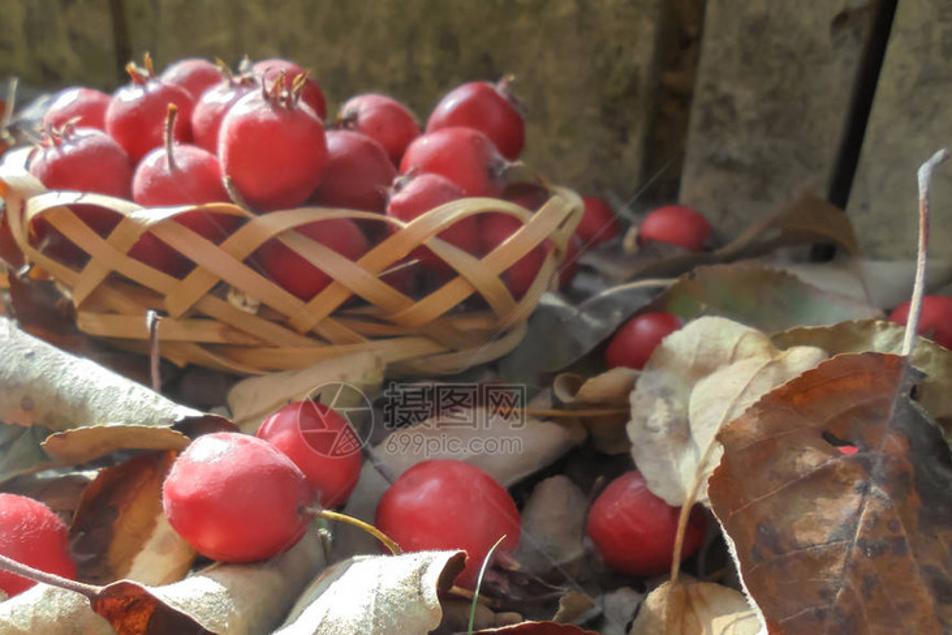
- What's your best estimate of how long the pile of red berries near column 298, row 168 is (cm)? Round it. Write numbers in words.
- Eleven centimetres
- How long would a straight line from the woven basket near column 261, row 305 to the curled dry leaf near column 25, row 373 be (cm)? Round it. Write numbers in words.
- Five centimetres
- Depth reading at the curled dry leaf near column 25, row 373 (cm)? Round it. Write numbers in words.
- Twenty-five centimetres
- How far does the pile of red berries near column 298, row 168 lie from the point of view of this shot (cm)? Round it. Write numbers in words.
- Twenty-seven centimetres
